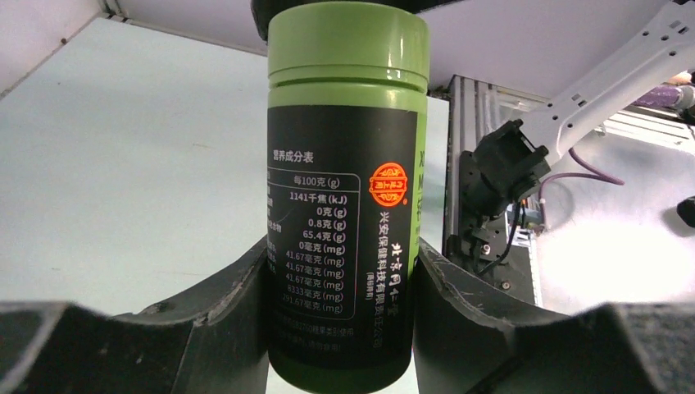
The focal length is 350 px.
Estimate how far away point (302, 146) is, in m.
0.094
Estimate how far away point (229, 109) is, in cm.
59.3
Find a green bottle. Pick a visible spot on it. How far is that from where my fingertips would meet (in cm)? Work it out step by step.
Where the fingertips would meet: at (346, 242), depth ≈ 14.9 cm
Green bottle: at (348, 48), depth ≈ 8.8 cm
Forward = object depth - fingertip depth = 8.8 - 14.9 = -6.1 cm
Right of the fingertips ≈ 0.1 cm
Down from the fingertips ≈ -5.6 cm
Total distance = √(forward² + right² + down²) = √((-6.1)² + 0.1² + (-5.6)²) = 8.3 cm
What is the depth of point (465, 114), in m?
0.667
